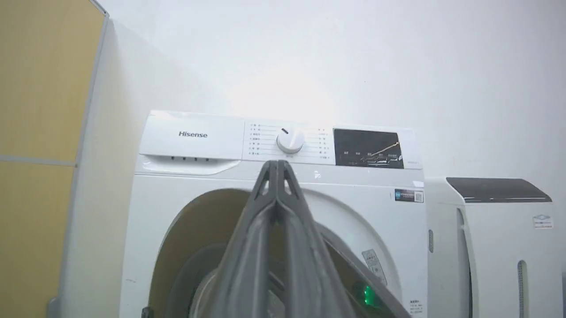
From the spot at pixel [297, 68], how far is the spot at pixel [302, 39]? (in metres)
The direct distance between the spot at pixel [297, 68] and the spot at pixel [302, 39] works out to 0.120 metres.
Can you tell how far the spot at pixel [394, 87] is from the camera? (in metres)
The camera's distance to the spot at pixel [394, 87] comes out to 0.772 metres.
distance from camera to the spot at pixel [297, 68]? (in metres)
From the lens, the spot at pixel [297, 68] is about 0.774 metres away.
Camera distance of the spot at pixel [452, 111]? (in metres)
From the viewpoint of this photo, the spot at pixel [452, 111] is 0.778 metres away.
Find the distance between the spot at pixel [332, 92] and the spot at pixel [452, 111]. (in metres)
The spot at pixel [452, 111] lies at a distance from the spot at pixel [332, 92] of about 0.457 metres.
